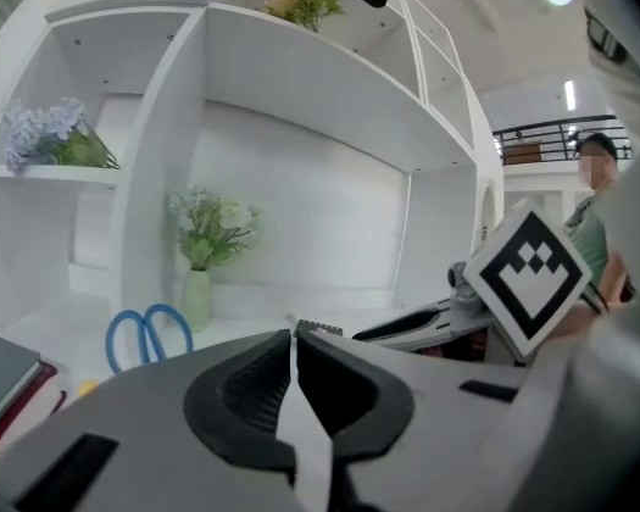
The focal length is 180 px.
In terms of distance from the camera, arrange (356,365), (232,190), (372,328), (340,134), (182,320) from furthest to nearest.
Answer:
(340,134) > (232,190) > (372,328) > (182,320) > (356,365)

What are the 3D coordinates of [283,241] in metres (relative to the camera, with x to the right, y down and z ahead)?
(-0.091, -0.035, 0.453)

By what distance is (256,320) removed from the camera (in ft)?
1.372

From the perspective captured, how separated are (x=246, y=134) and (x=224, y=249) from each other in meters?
0.283

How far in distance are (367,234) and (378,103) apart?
37.3cm

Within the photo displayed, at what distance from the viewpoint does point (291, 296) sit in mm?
466

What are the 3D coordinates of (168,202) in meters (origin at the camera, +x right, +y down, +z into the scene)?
(-0.226, -0.078, 0.215)

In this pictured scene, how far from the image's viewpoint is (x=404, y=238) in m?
0.657

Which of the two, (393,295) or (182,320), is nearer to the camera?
(182,320)

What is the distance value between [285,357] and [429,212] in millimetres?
640

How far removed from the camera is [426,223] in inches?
22.93

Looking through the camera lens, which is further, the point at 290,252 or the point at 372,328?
the point at 290,252

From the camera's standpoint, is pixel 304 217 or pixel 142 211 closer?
pixel 142 211

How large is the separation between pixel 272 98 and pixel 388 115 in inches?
9.85

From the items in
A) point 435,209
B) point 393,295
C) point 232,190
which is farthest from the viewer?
point 393,295

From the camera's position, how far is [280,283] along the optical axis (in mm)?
468

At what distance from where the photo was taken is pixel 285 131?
401 millimetres

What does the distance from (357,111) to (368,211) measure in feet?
0.990

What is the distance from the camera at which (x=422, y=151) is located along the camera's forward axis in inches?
17.65

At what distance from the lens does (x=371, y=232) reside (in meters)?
0.589

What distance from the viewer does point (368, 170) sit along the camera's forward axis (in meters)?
0.547

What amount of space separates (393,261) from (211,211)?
0.609m

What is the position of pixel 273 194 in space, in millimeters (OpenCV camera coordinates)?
(-111, -150, 420)
